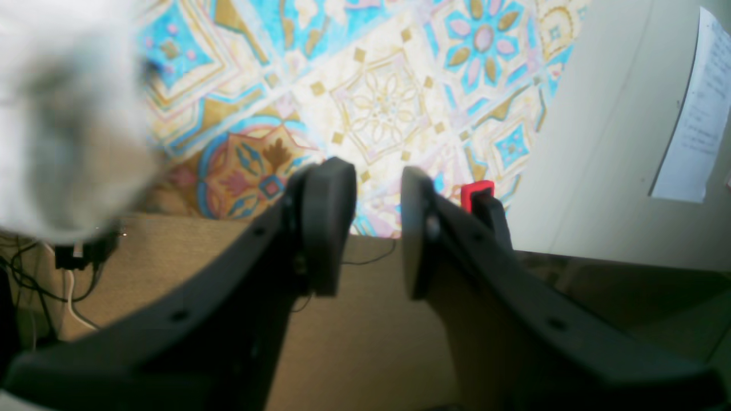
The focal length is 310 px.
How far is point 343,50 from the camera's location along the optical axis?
19.0 cm

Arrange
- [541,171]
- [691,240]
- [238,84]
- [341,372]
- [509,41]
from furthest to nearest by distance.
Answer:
[341,372] > [691,240] > [541,171] > [509,41] > [238,84]

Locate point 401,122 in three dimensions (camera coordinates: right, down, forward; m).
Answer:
(0.025, -0.059, 0.219)

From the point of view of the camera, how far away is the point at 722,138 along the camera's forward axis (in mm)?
397

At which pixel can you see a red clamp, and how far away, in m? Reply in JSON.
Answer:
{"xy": [477, 188], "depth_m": 0.257}

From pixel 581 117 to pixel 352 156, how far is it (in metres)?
0.223

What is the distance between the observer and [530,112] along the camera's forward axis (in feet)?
0.848

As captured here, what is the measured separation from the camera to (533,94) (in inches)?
9.95

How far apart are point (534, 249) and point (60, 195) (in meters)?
0.377

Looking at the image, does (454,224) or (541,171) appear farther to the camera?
(541,171)

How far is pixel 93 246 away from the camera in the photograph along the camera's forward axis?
0.767 m

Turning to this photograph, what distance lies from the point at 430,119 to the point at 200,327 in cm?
20.6

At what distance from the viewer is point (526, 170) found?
0.280 meters

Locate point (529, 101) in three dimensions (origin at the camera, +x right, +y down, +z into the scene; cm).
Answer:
(13.3, -8.5, 25.4)

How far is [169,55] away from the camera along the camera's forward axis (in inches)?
6.35

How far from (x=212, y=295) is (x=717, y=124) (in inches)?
22.92

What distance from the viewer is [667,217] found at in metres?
0.410

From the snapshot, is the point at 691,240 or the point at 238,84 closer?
the point at 238,84

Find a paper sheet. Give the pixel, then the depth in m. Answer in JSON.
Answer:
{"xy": [691, 115], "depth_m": 0.353}
